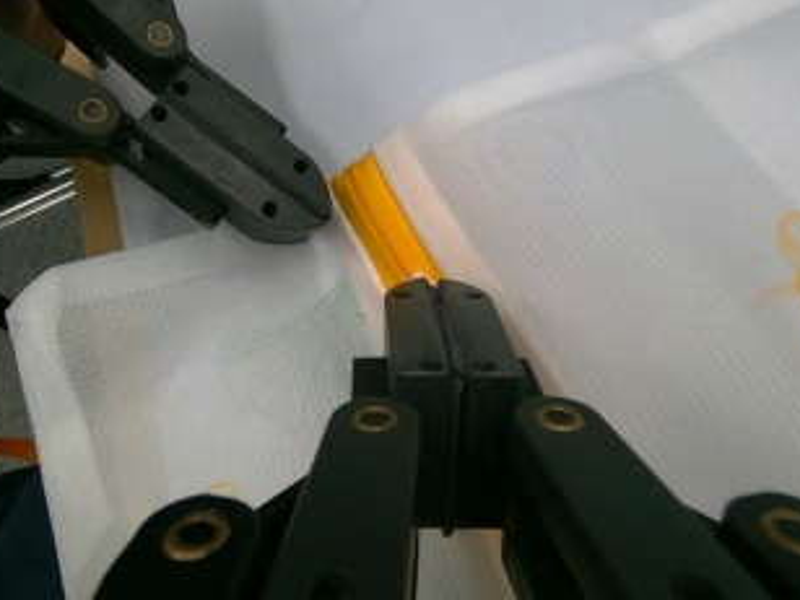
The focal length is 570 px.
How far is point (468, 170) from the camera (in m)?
0.125
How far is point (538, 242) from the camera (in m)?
0.114
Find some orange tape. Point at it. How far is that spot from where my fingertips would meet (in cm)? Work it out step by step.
Where the fingertips would meet: pixel (430, 320), depth ≈ 11.2 cm
Orange tape: pixel (383, 222), depth ≈ 12.3 cm
Ahead = object depth - fingertip depth = 12.3 - 11.2 = 1.1 cm
Right of the fingertips ≈ -0.9 cm
Down from the fingertips ≈ -2.1 cm
Distance = sqrt(ahead^2 + right^2 + down^2) = sqrt(1.1^2 + (-0.9)^2 + (-2.1)^2) = 2.5 cm
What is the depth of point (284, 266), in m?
0.131
